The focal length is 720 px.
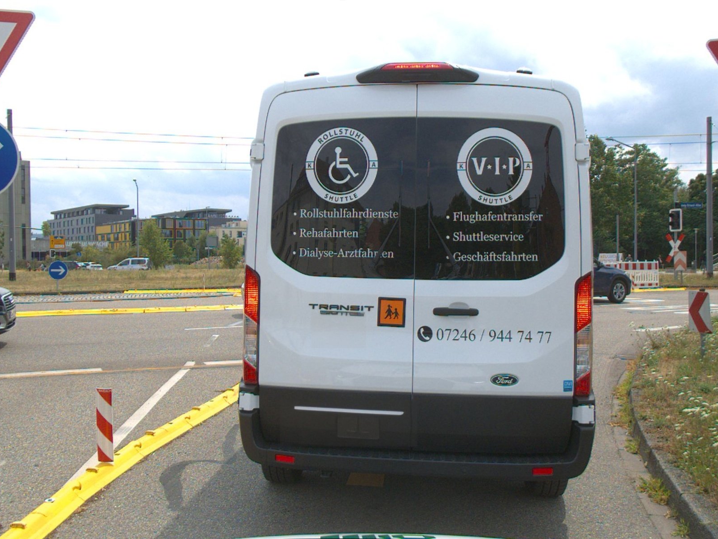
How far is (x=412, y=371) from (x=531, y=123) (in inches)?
54.9

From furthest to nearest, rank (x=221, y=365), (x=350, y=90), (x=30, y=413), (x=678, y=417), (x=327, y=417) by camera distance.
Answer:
(x=221, y=365)
(x=30, y=413)
(x=678, y=417)
(x=350, y=90)
(x=327, y=417)

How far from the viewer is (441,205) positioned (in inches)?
149

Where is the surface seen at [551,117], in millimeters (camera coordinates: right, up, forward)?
(1029, 770, 3896)

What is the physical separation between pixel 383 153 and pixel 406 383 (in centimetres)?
122

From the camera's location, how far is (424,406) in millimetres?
3805

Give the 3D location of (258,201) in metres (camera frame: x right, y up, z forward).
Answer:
(-0.55, 0.36, 3.94)

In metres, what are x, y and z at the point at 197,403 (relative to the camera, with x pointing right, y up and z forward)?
(-1.65, -1.31, 7.40)

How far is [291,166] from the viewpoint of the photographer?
13.3 ft

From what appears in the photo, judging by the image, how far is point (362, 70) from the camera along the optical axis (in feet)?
13.1

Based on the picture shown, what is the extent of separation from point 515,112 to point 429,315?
112cm

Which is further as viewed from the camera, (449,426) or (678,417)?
(678,417)

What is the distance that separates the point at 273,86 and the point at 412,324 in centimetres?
149

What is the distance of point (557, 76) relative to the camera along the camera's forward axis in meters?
3.95

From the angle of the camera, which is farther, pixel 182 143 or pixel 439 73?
pixel 182 143

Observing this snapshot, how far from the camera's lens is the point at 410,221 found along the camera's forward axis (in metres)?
3.90

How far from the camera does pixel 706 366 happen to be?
854 centimetres

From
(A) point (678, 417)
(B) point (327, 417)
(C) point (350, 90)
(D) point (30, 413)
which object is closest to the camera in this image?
(B) point (327, 417)

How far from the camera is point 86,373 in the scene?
30.7ft

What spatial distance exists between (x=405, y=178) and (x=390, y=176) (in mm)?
163

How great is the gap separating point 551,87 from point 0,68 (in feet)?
12.8

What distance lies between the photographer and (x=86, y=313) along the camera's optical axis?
56.4ft

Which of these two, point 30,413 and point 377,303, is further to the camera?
point 30,413
